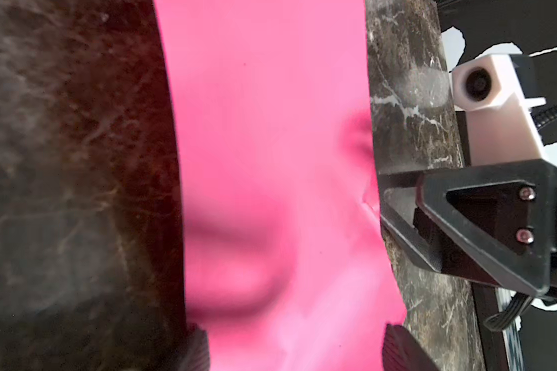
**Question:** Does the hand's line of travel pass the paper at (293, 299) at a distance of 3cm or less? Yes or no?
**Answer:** Yes.

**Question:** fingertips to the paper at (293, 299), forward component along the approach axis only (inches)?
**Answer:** Roughly 1.2in.

